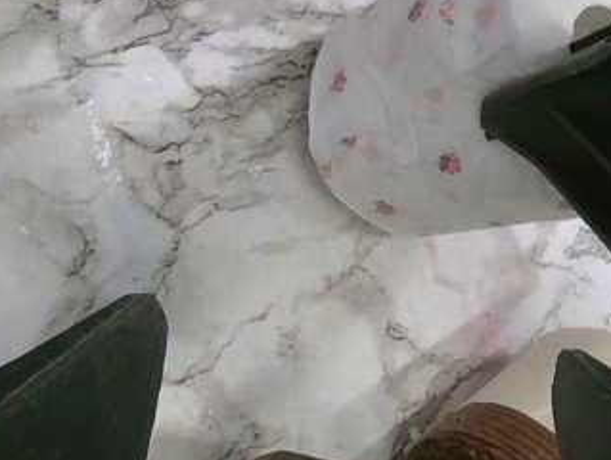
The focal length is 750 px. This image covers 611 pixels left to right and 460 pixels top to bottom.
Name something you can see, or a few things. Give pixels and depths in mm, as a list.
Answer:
- roll (435, 92): 263 mm

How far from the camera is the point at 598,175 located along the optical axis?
21.2cm

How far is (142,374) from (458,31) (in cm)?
16.6

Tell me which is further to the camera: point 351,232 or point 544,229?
point 544,229

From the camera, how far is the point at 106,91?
0.294m

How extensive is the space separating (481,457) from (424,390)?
0.258ft

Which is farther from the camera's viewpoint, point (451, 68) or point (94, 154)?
point (94, 154)

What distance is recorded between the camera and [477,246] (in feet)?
1.317

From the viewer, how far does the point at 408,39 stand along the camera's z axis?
0.269m

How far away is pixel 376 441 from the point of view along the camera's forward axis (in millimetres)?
344

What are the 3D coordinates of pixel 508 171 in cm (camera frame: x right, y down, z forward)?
(7.1, -2.0, 26.0)

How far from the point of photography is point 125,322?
0.138 metres

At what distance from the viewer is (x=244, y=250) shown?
319 mm

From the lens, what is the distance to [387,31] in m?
0.281

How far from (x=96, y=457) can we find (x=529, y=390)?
0.245 m

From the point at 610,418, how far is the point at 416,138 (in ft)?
0.579

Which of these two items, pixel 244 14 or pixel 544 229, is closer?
pixel 244 14

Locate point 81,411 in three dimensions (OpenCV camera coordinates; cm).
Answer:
(-3.2, 2.6, 10.9)
